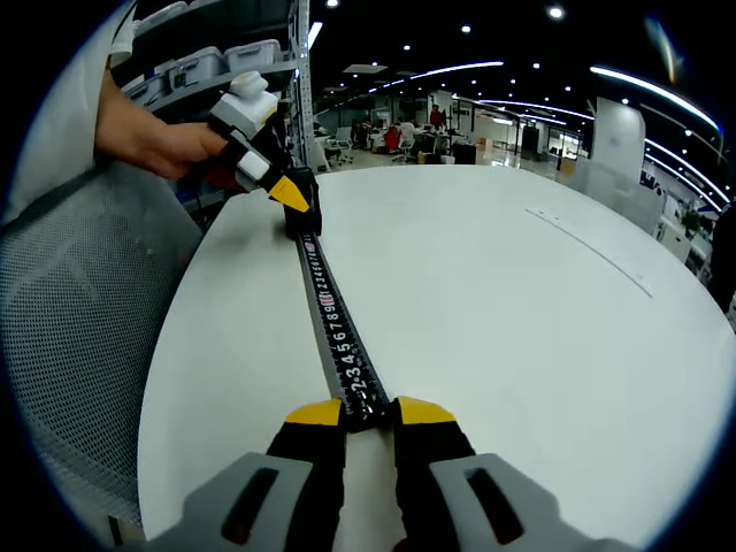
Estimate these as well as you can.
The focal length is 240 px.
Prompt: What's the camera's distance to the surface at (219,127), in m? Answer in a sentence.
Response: In camera coordinates, the surface at (219,127) has a depth of 0.190 meters.

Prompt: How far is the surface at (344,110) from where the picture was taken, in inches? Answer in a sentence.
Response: The surface at (344,110) sits 194.9 inches from the camera.

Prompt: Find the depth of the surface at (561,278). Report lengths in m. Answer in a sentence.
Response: The z-distance from the camera to the surface at (561,278) is 0.214 meters.

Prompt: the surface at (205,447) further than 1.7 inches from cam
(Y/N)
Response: Y

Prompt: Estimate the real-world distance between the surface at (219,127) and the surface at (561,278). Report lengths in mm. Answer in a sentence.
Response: Measured in 3D, the distance from the surface at (219,127) to the surface at (561,278) is 422 millimeters.

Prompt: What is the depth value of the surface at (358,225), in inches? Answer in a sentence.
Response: The z-distance from the camera to the surface at (358,225) is 12.6 inches.

